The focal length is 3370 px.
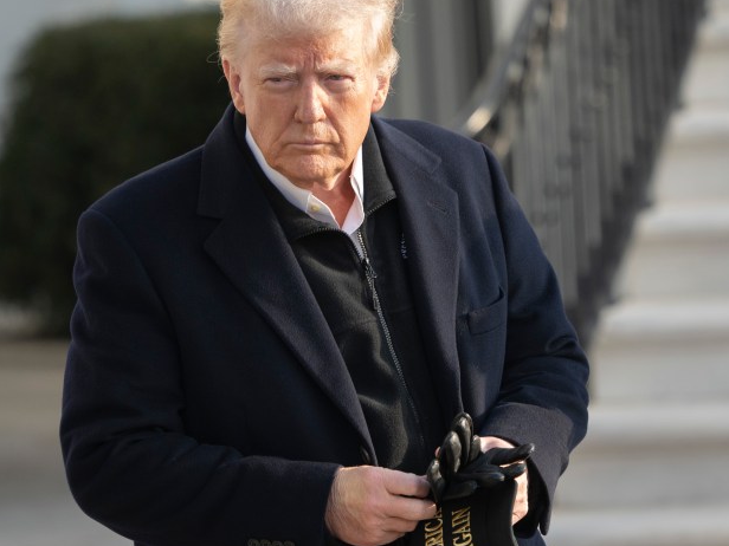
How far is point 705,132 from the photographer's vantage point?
33.7ft

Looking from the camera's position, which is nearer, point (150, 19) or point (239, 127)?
point (239, 127)

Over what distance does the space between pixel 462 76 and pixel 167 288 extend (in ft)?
42.1

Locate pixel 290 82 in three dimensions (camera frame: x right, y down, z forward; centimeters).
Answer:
(-9, -23, 407)

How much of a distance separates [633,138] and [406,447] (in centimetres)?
626

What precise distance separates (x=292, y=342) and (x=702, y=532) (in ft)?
13.4

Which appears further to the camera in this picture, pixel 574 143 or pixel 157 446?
pixel 574 143

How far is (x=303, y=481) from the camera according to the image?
4.06 m

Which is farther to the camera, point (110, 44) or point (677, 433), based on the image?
point (110, 44)

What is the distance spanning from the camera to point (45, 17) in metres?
30.3

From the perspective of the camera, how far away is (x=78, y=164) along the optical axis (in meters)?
24.7

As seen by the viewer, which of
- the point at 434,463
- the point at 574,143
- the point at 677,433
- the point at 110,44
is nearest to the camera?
the point at 434,463

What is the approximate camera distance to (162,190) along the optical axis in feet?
14.1

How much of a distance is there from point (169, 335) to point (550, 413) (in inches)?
22.7

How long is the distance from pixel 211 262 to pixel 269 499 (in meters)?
0.34

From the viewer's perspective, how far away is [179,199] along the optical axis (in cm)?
429

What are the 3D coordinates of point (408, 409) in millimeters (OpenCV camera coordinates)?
(57, 174, 4296)

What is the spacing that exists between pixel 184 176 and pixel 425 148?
0.41m

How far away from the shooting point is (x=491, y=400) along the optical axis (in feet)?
14.7

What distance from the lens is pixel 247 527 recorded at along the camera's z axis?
13.3ft

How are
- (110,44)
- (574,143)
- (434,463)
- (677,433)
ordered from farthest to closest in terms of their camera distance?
(110,44)
(574,143)
(677,433)
(434,463)

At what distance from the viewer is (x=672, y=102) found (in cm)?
1078

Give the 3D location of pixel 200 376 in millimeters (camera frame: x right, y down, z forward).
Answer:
(-203, 128, 4173)
